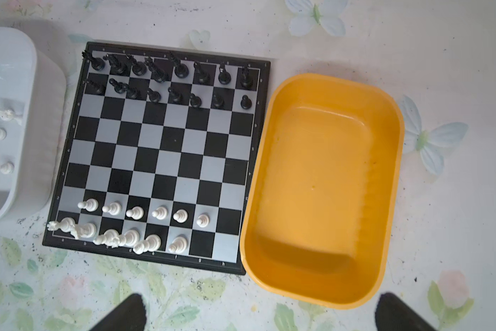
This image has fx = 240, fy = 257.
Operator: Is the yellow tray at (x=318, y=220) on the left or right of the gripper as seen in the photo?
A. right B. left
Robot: A
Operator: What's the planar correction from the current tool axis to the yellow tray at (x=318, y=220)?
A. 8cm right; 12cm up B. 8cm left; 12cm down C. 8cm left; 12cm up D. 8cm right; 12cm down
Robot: D
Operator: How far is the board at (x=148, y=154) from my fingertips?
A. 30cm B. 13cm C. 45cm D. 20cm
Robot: A
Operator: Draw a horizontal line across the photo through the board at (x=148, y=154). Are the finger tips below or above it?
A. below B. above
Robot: A
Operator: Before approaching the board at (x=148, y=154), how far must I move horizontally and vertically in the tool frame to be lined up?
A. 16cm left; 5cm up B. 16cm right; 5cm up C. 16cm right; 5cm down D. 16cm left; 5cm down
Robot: D
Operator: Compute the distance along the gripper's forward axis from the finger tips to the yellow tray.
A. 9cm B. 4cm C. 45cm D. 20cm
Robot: D
